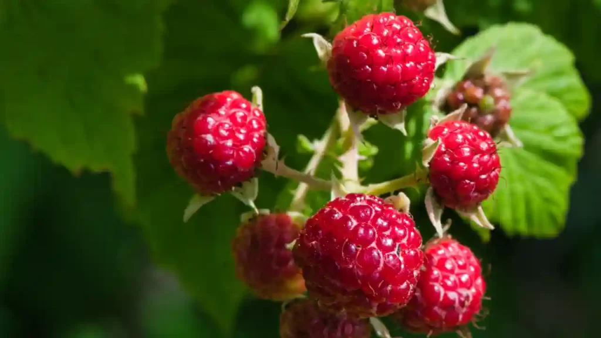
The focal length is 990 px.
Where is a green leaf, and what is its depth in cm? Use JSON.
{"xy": [527, 57], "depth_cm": 15.8}
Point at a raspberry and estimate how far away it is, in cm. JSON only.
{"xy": [360, 256], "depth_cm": 11.8}
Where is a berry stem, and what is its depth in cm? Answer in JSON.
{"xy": [314, 165], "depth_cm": 13.4}
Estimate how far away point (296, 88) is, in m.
0.166
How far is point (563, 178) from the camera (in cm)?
15.6
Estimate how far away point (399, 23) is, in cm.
12.6
